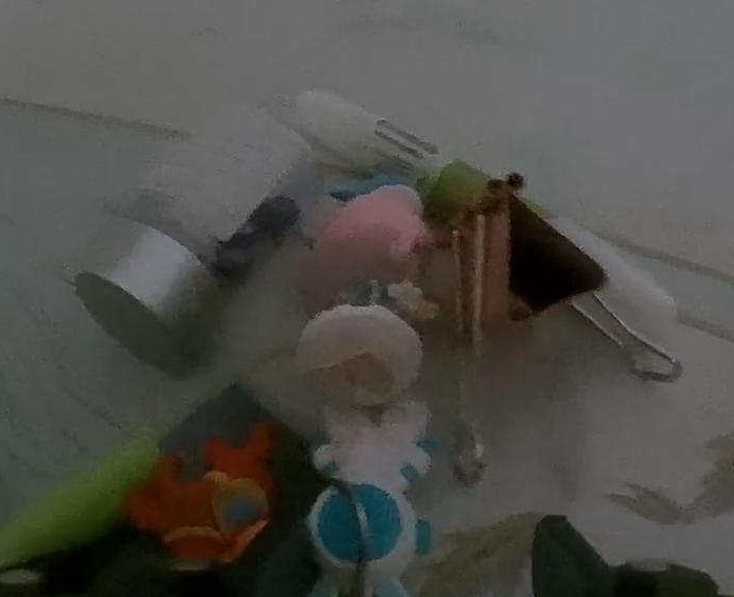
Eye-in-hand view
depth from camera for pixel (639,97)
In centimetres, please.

I'd say 26.0 cm.

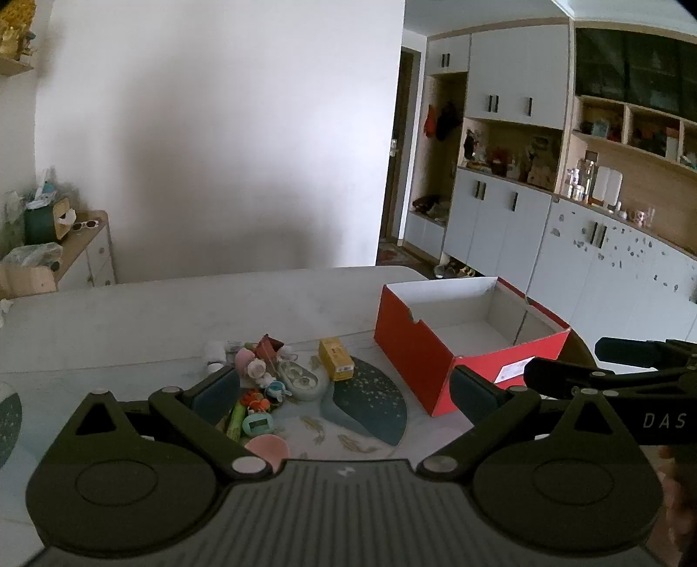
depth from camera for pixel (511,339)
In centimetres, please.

I'd say 58.1 cm.

